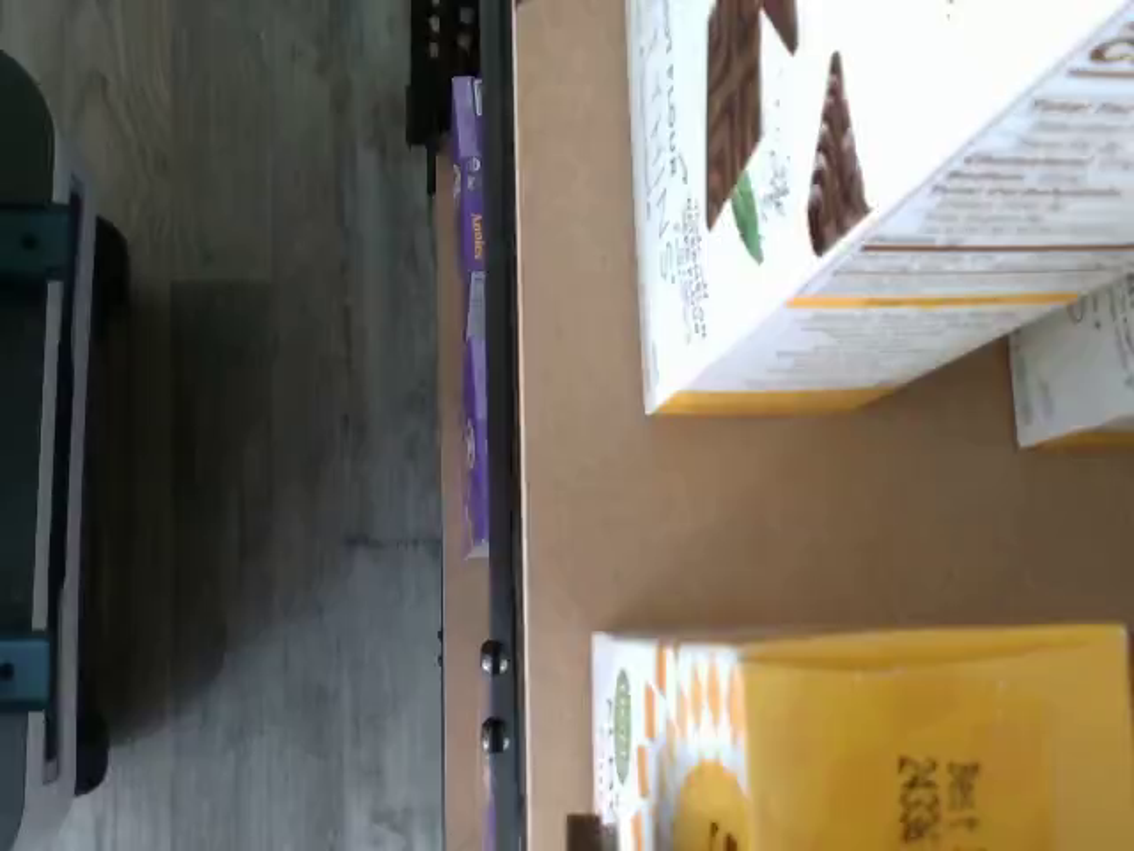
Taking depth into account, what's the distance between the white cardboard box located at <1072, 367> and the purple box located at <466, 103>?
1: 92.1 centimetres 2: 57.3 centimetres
2
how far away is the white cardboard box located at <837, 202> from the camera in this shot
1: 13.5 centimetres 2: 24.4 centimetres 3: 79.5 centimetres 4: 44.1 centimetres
1
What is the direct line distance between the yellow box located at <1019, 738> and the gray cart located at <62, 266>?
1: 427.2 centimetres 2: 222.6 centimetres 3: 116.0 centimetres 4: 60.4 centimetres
4
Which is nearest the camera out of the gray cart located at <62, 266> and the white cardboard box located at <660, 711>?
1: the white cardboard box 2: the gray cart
1
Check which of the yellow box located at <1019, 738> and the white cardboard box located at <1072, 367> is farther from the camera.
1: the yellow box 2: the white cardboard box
2
